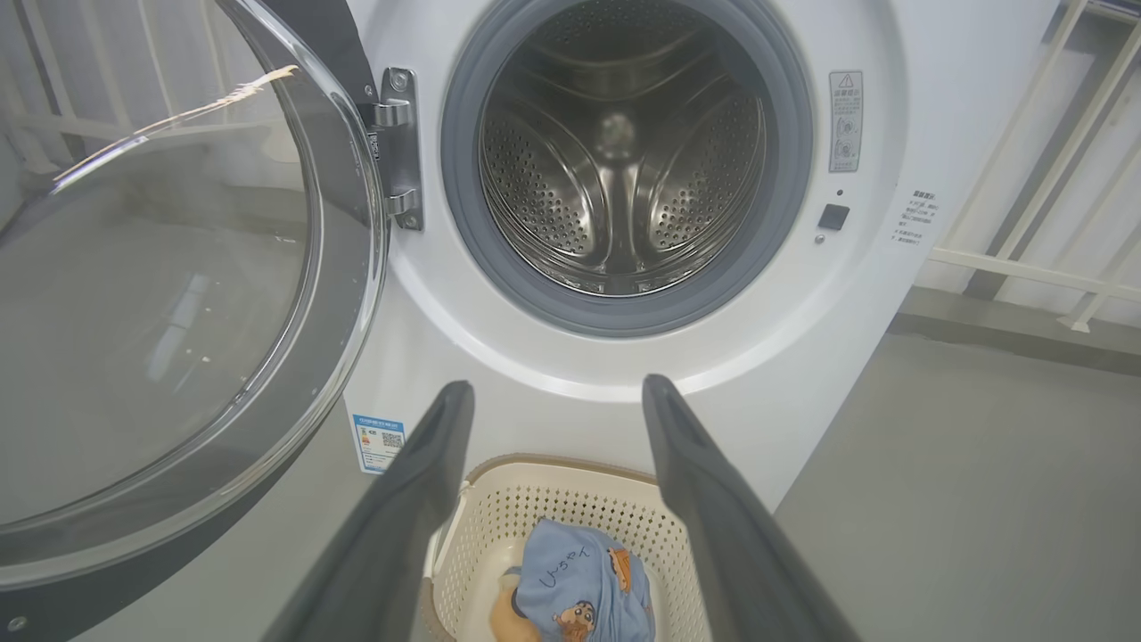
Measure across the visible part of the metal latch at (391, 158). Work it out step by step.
Physical span: about 12.6 cm
Edges: (386, 69), (395, 221)
Span in the image = sqrt((395 - 386)^2 + (221 - 69)^2) = 152 px
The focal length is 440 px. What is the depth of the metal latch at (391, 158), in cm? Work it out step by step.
Distance = focal length * physical span / span in the image = 440 * 12.6 / 152 = 36.5 cm
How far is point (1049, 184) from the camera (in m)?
1.227
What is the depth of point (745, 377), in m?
0.487
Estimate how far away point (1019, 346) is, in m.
1.274
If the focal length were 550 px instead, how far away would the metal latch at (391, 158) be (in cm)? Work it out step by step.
Distance = focal length * physical span / span in the image = 550 * 12.6 / 152 = 45.6 cm
